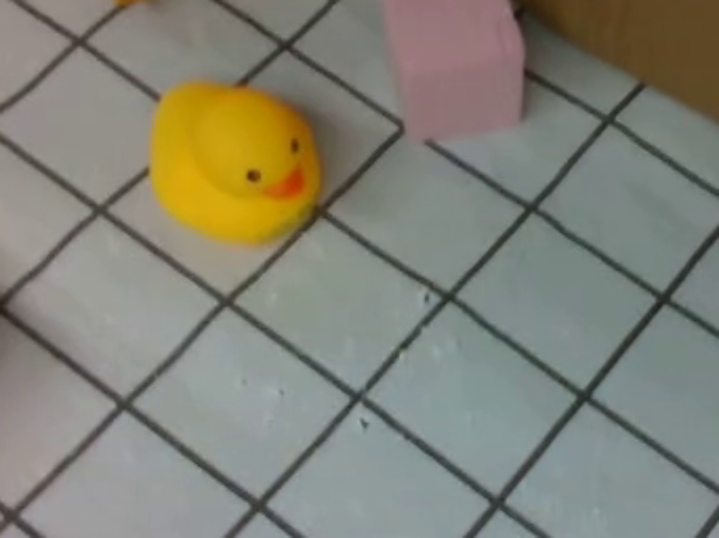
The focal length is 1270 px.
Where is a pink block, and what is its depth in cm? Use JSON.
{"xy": [455, 34], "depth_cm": 35.9}
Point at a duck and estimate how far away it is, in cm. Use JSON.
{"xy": [234, 164], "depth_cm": 33.6}
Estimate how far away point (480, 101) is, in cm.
37.2
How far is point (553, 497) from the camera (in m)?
0.34
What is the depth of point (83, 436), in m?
0.34
